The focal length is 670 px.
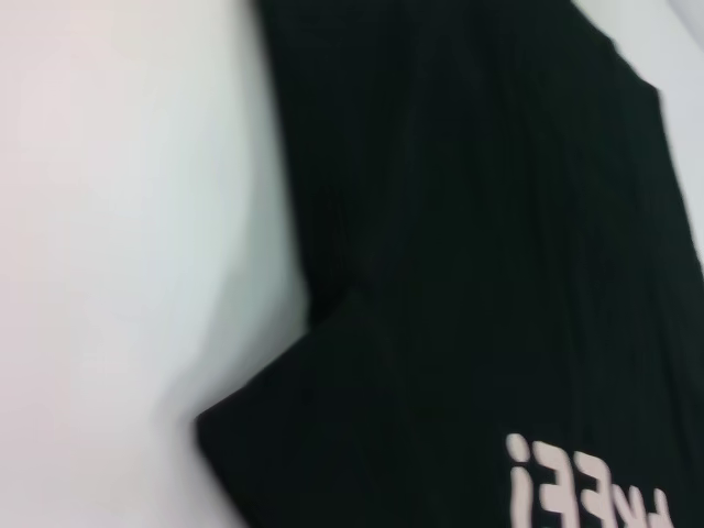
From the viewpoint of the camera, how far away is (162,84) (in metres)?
0.25

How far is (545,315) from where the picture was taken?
1.270 ft

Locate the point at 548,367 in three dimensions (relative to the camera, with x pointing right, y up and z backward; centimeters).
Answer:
(11.2, -5.5, -37.0)

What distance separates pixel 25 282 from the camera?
18.9cm

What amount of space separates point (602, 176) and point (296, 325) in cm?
36.2

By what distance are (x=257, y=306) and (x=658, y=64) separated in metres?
0.72

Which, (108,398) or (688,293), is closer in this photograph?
(108,398)

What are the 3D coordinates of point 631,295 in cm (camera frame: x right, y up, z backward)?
(20.7, -1.9, -48.7)

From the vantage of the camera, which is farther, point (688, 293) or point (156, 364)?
point (688, 293)

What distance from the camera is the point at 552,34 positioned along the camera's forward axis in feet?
1.83

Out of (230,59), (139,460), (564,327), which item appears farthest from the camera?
(564,327)

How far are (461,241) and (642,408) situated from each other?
7.43 inches

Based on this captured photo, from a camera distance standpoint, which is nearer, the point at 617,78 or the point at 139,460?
the point at 139,460

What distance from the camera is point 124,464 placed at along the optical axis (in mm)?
190

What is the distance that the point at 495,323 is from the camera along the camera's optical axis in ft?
1.14

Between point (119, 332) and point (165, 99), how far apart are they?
0.10 m

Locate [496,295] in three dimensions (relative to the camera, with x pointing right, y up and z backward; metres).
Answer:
(0.081, -0.014, -0.357)

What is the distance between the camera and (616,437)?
1.305ft

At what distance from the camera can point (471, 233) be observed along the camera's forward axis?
0.36 meters

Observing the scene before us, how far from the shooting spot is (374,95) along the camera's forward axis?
34.0cm

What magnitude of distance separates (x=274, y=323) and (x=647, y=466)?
286 millimetres

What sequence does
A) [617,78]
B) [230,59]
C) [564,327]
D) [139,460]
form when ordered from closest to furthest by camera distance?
[139,460] < [230,59] < [564,327] < [617,78]

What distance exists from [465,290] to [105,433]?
19.9 centimetres
